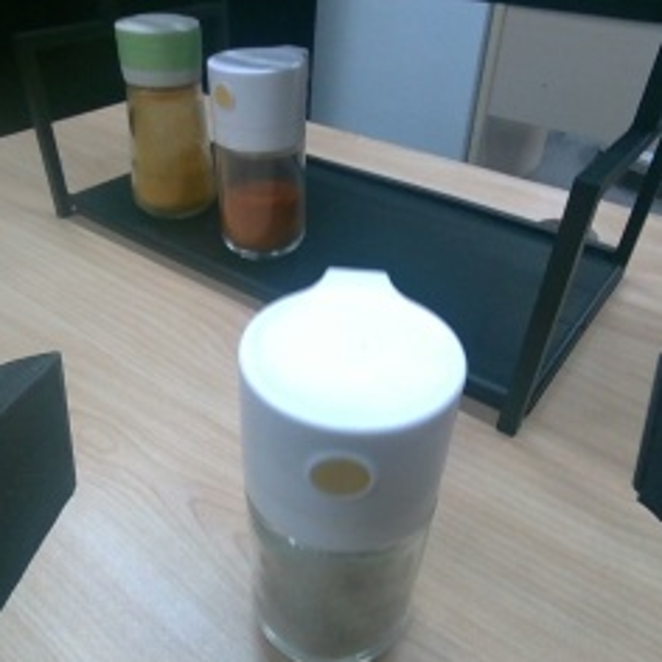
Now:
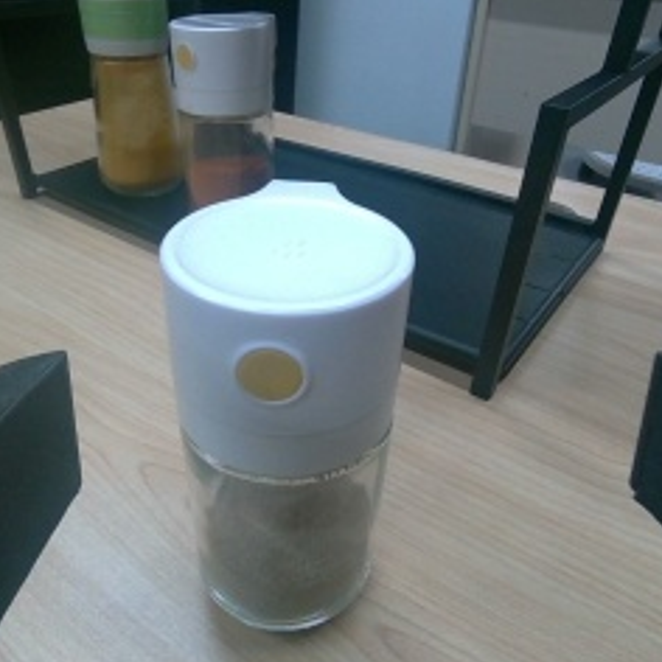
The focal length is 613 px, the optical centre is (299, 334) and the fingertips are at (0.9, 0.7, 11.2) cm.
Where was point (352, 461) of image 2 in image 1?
[403, 538]
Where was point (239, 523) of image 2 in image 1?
[298, 582]
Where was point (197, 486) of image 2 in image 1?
[258, 544]
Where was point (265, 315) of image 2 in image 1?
[342, 432]
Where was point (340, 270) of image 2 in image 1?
[403, 381]
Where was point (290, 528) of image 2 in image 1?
[344, 590]
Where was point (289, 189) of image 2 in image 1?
[344, 280]
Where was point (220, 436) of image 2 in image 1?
[289, 517]
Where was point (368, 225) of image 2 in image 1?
[425, 326]
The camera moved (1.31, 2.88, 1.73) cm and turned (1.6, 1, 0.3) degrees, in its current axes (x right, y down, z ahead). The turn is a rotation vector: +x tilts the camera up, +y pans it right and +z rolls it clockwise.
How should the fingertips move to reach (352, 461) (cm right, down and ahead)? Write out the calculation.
Match in image 1: (403, 538)
Lens distortion: small
Without the rotation = (403, 538) rotated by (-1.6, -1, -0.3) degrees = (394, 556)
Disparity in y = 556 - 461 = 95 px
Pixels from centre = 556 - 334 = 222 px
Depth = (focal length * move down - pixels from centre * move ahead) / disparity = (613 * 2.88 - 222 * 1.73) / 95 = (1765.44 - 384.06) / 95 = 1381.38 / 95 = 14.5 cm
Right of the camera = (x - centre x) * depth / focal length = (352 - 299) * 14.5 / 613 = 1.3 cm
Down from the camera = (y - centre y) * depth / focal length = (461 - 334) * 14.5 / 613 = 3.0 cm
Offset = (right, down, depth) - fingertips = (1.3, 3.0, 14.5) - (0.9, 0.7, 11.2) = (0.4, 2.3, 3.3) cm
Would the fingertips close on that exact spot? no
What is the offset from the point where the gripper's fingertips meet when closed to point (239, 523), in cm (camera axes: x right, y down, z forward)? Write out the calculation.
Match in image 1: (298, 582)
Lens distortion: small
Without the rotation = (298, 582) rotated by (-1.6, -1, -0.3) degrees = (289, 602)
Disparity in y = 602 - 523 = 79 px
Pixels from centre = 602 - 334 = 268 px
Depth = (focal length * move down - pixels from centre * move ahead) / disparity = (613 * 2.88 - 268 * 1.73) / 79 = (1765.44 - 463.64) / 79 = 1301.8 / 79 = 16.5 cm
Right of the camera = (x - centre x) * depth / focal length = (239 - 299) * 16.5 / 613 = -1.6 cm
Down from the camera = (y - centre y) * depth / focal length = (523 - 334) * 16.5 / 613 = 5.1 cm
Offset = (right, down, depth) - fingertips = (-1.6, 5.1, 16.5) - (0.9, 0.7, 11.2) = (-2.5, 4.4, 5.3) cm
Would the fingertips close on that exact spot? no
